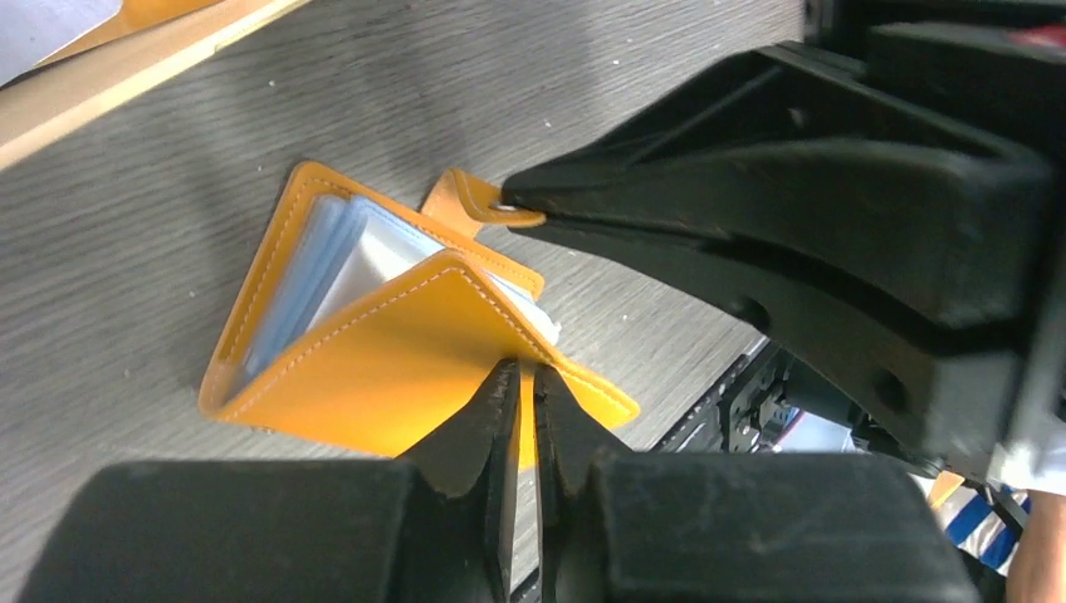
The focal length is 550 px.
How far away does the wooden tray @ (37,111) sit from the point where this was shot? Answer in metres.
0.080
